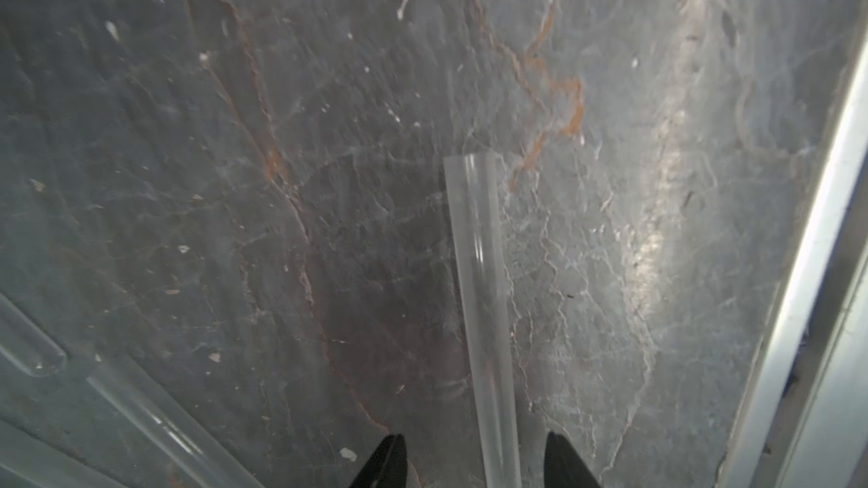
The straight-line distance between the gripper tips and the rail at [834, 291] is 11.7 cm.
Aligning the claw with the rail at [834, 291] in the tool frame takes 10.8 cm to the right and 3.9 cm up.
